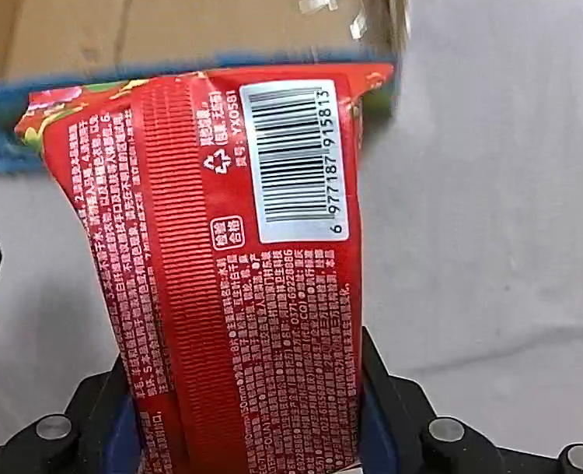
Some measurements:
distance camera to the surface at (509, 237): 0.273 m
sensor-to-surface at (427, 117) distance: 0.284 m
measured depth of the surface at (253, 362): 0.080 m
Euclidean the surface at (43, 75)–the surface at (354, 236): 0.350 m
estimated 3D distance, the surface at (253, 362) to the surface at (427, 117): 0.243 m
depth at the surface at (354, 236): 0.076 m
